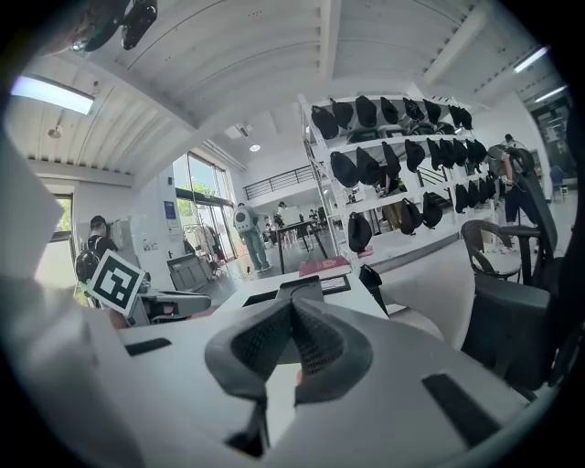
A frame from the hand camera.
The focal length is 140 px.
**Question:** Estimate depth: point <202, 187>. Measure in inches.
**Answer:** 170.6 in.

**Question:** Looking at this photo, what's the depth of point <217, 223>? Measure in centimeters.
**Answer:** 464.8 cm.

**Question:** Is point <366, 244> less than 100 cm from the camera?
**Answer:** Yes.

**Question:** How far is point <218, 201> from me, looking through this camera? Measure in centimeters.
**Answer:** 492.9 cm.

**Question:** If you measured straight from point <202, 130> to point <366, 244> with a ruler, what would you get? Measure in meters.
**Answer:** 2.381 m.

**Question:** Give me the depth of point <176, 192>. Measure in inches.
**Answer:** 121.6 in.

